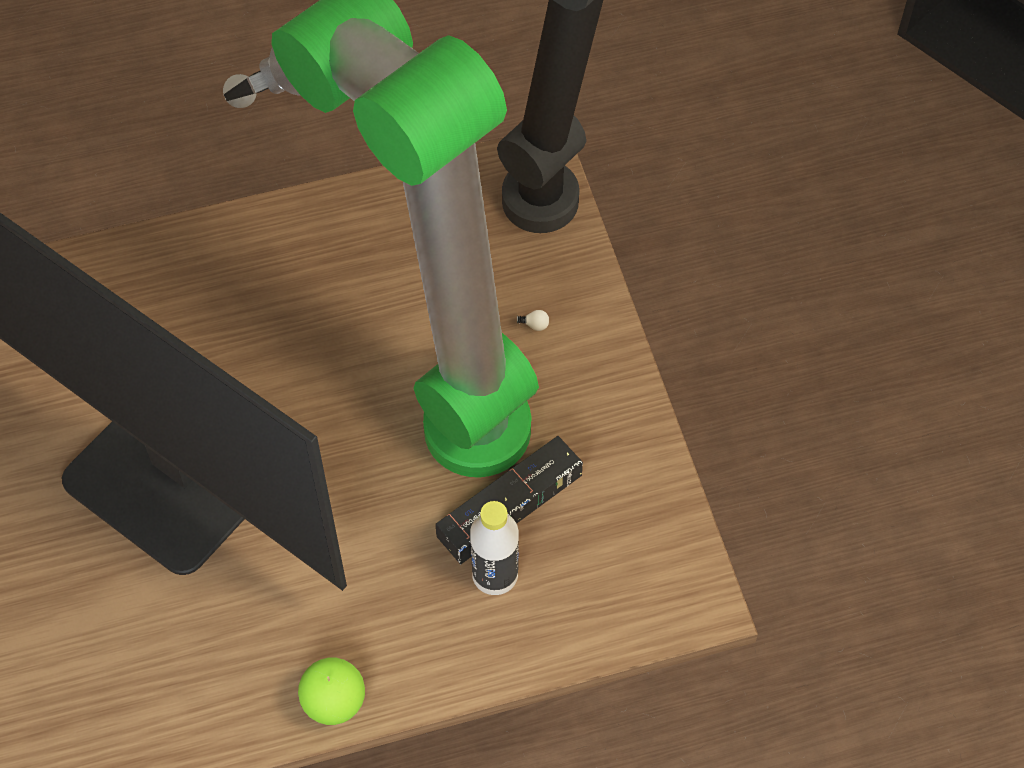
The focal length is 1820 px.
- Kindly provide the distance between the monitor at pixel (166, 417) and the bottle at pixel (494, 550). Give it in feet.
- 1.3ft
- please estimate depth for the bottle at pixel (494, 550)
Give it in feet.
- 6.8ft
- Roughly how far is the point at (551, 444) from the bulb at pixel (535, 320) in the actual scene? Give it in feet.
- 0.6ft
- How far from the box at pixel (514, 493) is the point at (315, 550)? Give it in feet.
- 0.9ft
- Estimate depth: the bulb at pixel (535, 320). Give it in feet.
- 7.7ft
- Say how far the point at (505, 261) is from the point at (525, 742). Give it in feet.
- 2.8ft
- Under 4ft from the camera, the monitor at pixel (166, 417)?
- no
- How far away does the box at pixel (514, 493) sit from the point where this was shot? Give it in feet.
- 7.2ft
